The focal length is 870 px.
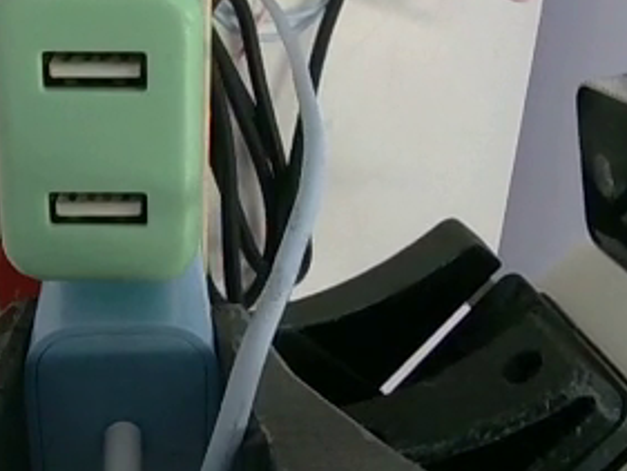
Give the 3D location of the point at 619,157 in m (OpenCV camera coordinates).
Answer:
(0.064, -0.017, 0.194)

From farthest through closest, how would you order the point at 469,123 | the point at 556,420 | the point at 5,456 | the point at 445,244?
the point at 469,123 → the point at 445,244 → the point at 556,420 → the point at 5,456

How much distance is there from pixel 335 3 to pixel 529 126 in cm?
32.6

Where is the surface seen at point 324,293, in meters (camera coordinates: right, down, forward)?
(0.002, 0.014, 0.221)

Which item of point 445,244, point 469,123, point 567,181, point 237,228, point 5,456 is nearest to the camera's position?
point 5,456

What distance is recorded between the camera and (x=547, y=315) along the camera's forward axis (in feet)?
0.638

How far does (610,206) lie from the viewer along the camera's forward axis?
0.670ft

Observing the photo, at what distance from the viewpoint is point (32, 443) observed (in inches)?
4.70

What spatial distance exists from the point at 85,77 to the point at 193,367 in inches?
1.64

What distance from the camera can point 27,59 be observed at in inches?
4.01

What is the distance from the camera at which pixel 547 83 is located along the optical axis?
700mm

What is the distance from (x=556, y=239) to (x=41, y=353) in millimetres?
628

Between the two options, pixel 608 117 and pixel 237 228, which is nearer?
pixel 608 117

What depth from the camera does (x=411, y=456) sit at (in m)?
0.164

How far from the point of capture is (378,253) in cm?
52.8

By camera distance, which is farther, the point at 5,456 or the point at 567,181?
the point at 567,181

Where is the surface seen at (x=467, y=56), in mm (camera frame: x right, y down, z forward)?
(96, -115, 569)

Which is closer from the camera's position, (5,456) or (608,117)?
(5,456)

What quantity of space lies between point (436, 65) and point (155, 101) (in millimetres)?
449

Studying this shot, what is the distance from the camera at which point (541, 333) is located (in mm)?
171

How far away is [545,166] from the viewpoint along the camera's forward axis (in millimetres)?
705

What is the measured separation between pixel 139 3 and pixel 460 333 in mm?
132

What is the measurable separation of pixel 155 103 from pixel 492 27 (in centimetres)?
51.7
